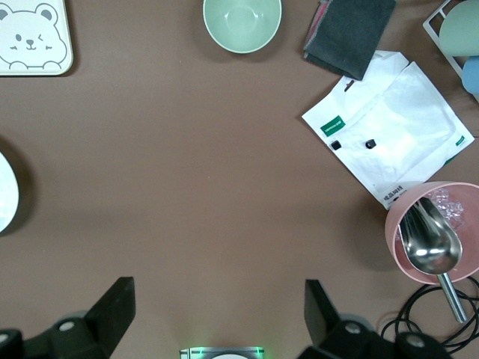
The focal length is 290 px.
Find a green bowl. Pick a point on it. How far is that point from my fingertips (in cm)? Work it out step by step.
Where the fingertips would meet: at (222, 286), depth ≈ 16.4 cm
Green bowl: at (242, 26), depth ≈ 48.1 cm
Forward = object depth - fingertip depth = 48.1 - 16.4 = 31.7 cm
Right of the fingertips ≈ 1.2 cm
Down from the fingertips ≈ -31.7 cm
Straight-line distance = sqrt(forward^2 + right^2 + down^2) = sqrt(31.7^2 + 1.2^2 + (-31.7)^2) = 44.8 cm
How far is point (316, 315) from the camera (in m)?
0.122
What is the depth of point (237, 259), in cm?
60.9
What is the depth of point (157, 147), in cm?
54.1
